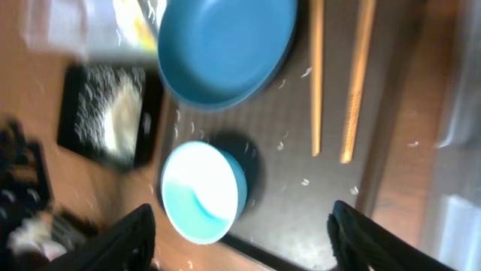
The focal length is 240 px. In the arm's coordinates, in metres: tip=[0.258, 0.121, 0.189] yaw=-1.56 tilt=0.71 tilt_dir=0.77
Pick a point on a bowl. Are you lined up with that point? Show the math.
Bowl: at (204, 184)
Going straight down, the gripper lands at: (331, 176)
Offset right in the picture ≈ -0.172 m
Offset up in the picture ≈ -0.022 m
Picture right, in the arm's axes = (cos(yaw), sin(yaw)) = (cos(-1.56), sin(-1.56)) = (0.011, -1.000)
Picture up, in the arm's axes = (-sin(yaw), cos(yaw)) = (1.000, 0.011)
Move = offset right × picture right + offset up × picture up = -0.172 × (0.011, -1.000) + (-0.022) × (1.000, 0.011) = (-0.024, 0.172) m
Goal = tip + move = (0.258, 0.121) + (-0.024, 0.172) = (0.234, 0.293) m
Length of the move = √((-0.024)² + 0.172²) = 0.174 m
Lined up (within 0.02 m)? 0.174 ≥ 0.02, so no
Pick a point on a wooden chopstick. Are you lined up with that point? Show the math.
Wooden chopstick: at (359, 57)
Going straight down, the gripper lands at: (331, 176)
Offset right in the picture ≈ 0.031 m
Offset up in the picture ≈ 0.126 m
Picture right, in the arm's axes = (cos(yaw), sin(yaw)) = (cos(-1.56), sin(-1.56)) = (0.011, -1.000)
Picture up, in the arm's axes = (-sin(yaw), cos(yaw)) = (1.000, 0.011)
Move = offset right × picture right + offset up × picture up = 0.031 × (0.011, -1.000) + 0.126 × (1.000, 0.011) = (0.126, -0.030) m
Goal = tip + move = (0.258, 0.121) + (0.126, -0.030) = (0.384, 0.091) m
Length of the move = √(0.126² + (-0.030)²) = 0.130 m
Lined up (within 0.02 m)? 0.130 ≥ 0.02, so no
